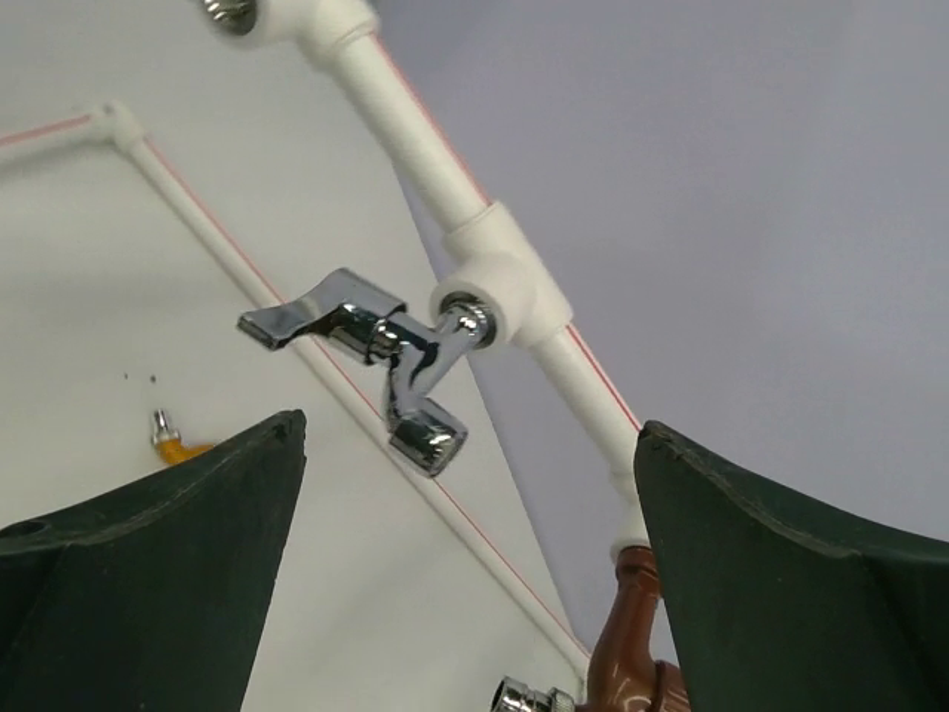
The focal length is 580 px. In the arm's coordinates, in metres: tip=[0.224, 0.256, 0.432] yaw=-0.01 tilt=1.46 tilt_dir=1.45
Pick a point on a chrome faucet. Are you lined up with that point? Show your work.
Chrome faucet: at (366, 322)
Going straight down, the gripper lands at: (19, 593)
Gap right in the image ≈ 0.003 m
Gap up in the image ≈ 0.058 m
Image right, in the arm's axes = (cos(yaw), sin(yaw)) = (cos(-0.01), sin(-0.01)) = (1.000, -0.010)
Image up, in the arm's axes = (-sin(yaw), cos(yaw)) = (0.010, 1.000)
Move = gap right × image right + gap up × image up = 0.003 × (1.000, -0.010) + 0.058 × (0.010, 1.000) = (0.004, 0.058) m
New position = tip + move = (0.224, 0.256) + (0.004, 0.058) = (0.228, 0.314) m
Length of the move = √(0.004² + 0.058²) = 0.058 m
Lined up (within 0.02 m)? 0.058 ≥ 0.02, so no
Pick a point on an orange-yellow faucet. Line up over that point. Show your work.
Orange-yellow faucet: at (166, 448)
Going straight down, the gripper lands at: (19, 593)
Gap right in the image ≈ 0.059 m
Gap up in the image ≈ 0.119 m
Image right, in the arm's axes = (cos(yaw), sin(yaw)) = (cos(-0.01), sin(-0.01)) = (1.000, -0.010)
Image up, in the arm's axes = (-sin(yaw), cos(yaw)) = (0.010, 1.000)
Move = gap right × image right + gap up × image up = 0.059 × (1.000, -0.010) + 0.119 × (0.010, 1.000) = (0.060, 0.118) m
New position = tip + move = (0.224, 0.256) + (0.060, 0.118) = (0.284, 0.374) m
Length of the move = √(0.060² + 0.118²) = 0.132 m
Lined up already (within 0.02 m)? 0.132 ≥ 0.02, so no
